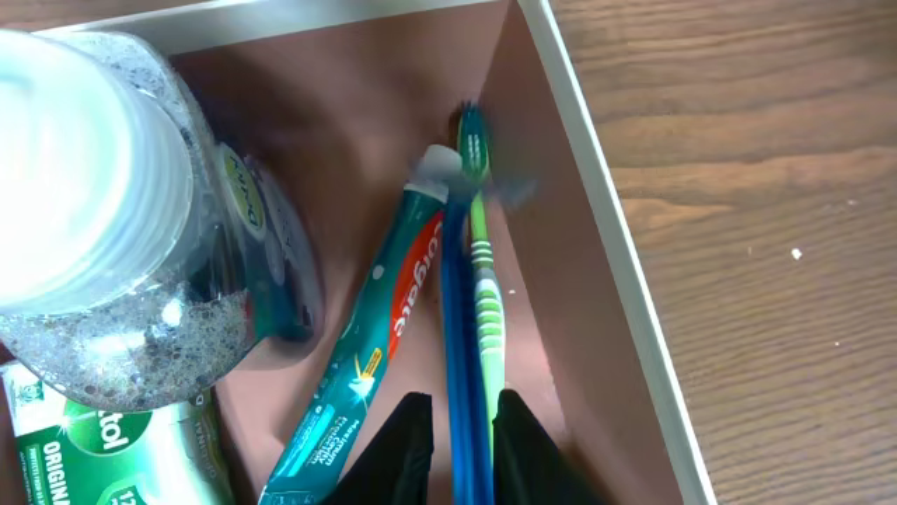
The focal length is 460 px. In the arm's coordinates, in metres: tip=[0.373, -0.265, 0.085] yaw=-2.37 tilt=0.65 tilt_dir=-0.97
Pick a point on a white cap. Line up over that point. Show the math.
White cap: at (84, 183)
Going straight down, the gripper lands at: (419, 377)
Error right in the picture ≈ -0.054 m
Error up in the picture ≈ 0.036 m
Picture right, in the arm's axes = (cos(yaw), sin(yaw)) = (cos(-2.37), sin(-2.37)) = (-0.717, -0.697)
Picture up, in the arm's axes = (-sin(yaw), cos(yaw)) = (0.697, -0.717)
Move = error right × picture right + error up × picture up = -0.054 × (-0.717, -0.697) + 0.036 × (0.697, -0.717) = (0.064, 0.012) m
New position = tip + move = (0.373, -0.265) + (0.064, 0.012) = (0.437, -0.253) m
Distance to move = √(0.064² + 0.012²) = 0.065 m
Lined up before the move (within 0.02 m)? 0.065 ≥ 0.02, so no
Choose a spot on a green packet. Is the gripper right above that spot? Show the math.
Green packet: at (97, 448)
Going straight down, the gripper lands at: (419, 377)
Error right in the picture ≈ -0.102 m
Error up in the picture ≈ -0.021 m
Picture right, in the arm's axes = (cos(yaw), sin(yaw)) = (cos(-2.37), sin(-2.37)) = (-0.717, -0.697)
Picture up, in the arm's axes = (-sin(yaw), cos(yaw)) = (0.697, -0.717)
Move = error right × picture right + error up × picture up = -0.102 × (-0.717, -0.697) + (-0.021) × (0.697, -0.717) = (0.058, 0.086) m
New position = tip + move = (0.373, -0.265) + (0.058, 0.086) = (0.431, -0.179) m
Distance to move = √(0.058² + 0.086²) = 0.104 m
Lined up (within 0.02 m)? 0.104 ≥ 0.02, so no
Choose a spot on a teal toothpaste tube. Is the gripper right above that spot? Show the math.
Teal toothpaste tube: at (381, 344)
Going straight down, the gripper lands at: (419, 377)
Error right in the picture ≈ -0.015 m
Error up in the picture ≈ 0.013 m
Picture right, in the arm's axes = (cos(yaw), sin(yaw)) = (cos(-2.37), sin(-2.37)) = (-0.717, -0.697)
Picture up, in the arm's axes = (-sin(yaw), cos(yaw)) = (0.697, -0.717)
Move = error right × picture right + error up × picture up = -0.015 × (-0.717, -0.697) + 0.013 × (0.697, -0.717) = (0.020, 0.001) m
New position = tip + move = (0.373, -0.265) + (0.020, 0.001) = (0.393, -0.264) m
Distance to move = √(0.020² + 0.001²) = 0.02002 m
Lined up (within 0.02 m)? 0.02002 ≥ 0.02, so no
